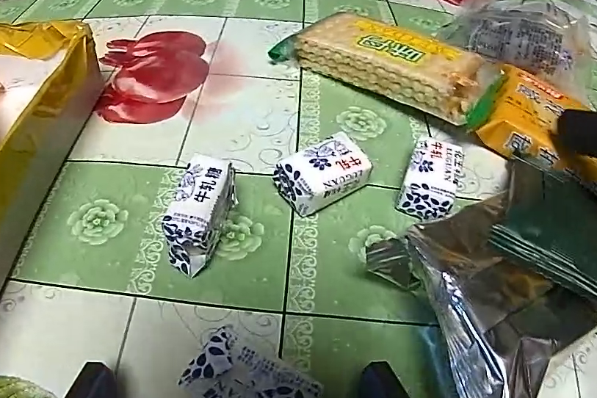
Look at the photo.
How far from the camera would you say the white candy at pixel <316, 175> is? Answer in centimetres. 15.0 centimetres
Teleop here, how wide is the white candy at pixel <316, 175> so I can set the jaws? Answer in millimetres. 21 millimetres
